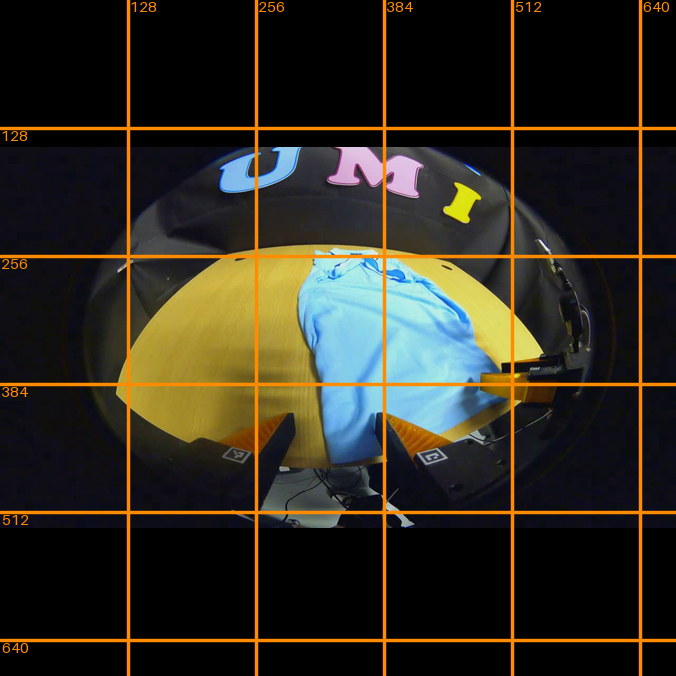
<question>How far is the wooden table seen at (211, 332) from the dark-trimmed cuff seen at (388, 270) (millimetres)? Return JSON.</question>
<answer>{"value_mm": 415}</answer>
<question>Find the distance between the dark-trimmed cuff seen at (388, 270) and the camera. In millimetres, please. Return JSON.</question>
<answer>{"value_mm": 381}</answer>
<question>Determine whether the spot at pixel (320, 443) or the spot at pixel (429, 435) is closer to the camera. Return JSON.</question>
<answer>{"value": "spot at pixel (429, 435)"}</answer>
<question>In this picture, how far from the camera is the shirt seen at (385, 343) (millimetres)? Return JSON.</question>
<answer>{"value_mm": 216}</answer>
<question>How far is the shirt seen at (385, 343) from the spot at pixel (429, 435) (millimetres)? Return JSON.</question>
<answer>{"value_mm": 148}</answer>
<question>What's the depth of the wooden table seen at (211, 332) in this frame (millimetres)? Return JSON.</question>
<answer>{"value_mm": 215}</answer>
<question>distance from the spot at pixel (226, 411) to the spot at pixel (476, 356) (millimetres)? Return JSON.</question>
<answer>{"value_mm": 351}</answer>
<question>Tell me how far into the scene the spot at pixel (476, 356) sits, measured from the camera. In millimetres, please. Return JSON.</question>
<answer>{"value_mm": 201}</answer>
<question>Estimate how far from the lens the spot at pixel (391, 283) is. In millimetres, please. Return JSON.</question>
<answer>{"value_mm": 353}</answer>
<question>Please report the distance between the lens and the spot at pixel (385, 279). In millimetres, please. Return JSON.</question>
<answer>{"value_mm": 363}</answer>
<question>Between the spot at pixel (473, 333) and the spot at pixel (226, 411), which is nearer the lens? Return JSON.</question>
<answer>{"value": "spot at pixel (226, 411)"}</answer>
